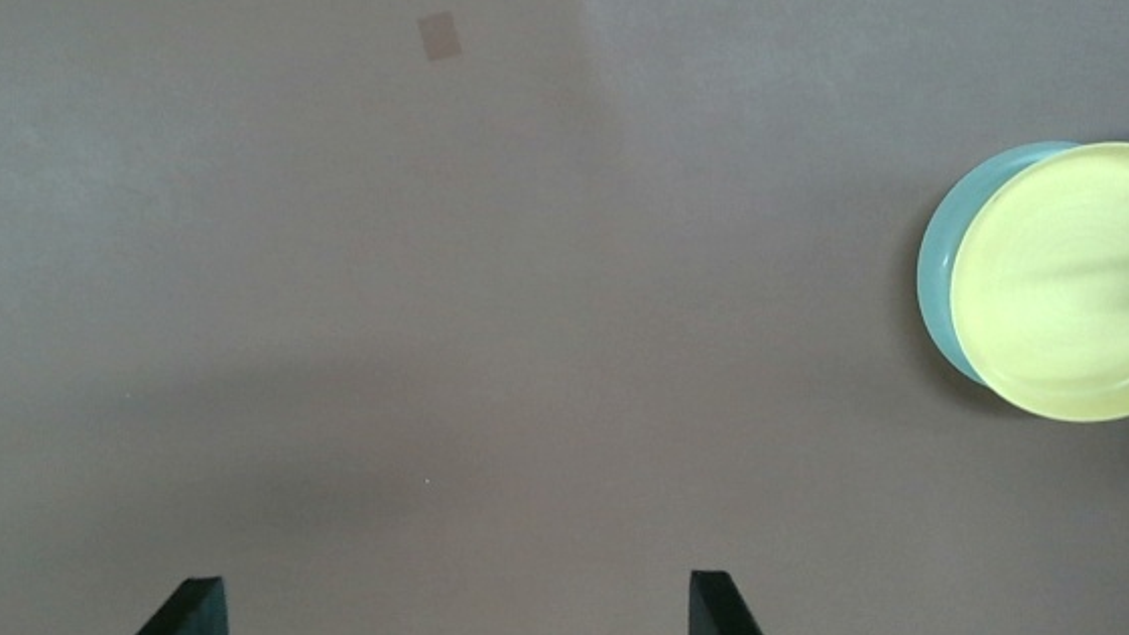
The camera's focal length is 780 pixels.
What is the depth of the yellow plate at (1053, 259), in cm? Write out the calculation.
True size: about 17.9 cm
Edges: (1049, 158), (1049, 416)
Size in the image = 416 - 158 = 258 px
Depth = focal length * true size / size in the image = 780 * 17.9 / 258 = 54.1 cm
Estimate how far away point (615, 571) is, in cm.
58.7
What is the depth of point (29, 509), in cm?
58.4
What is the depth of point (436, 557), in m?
0.586
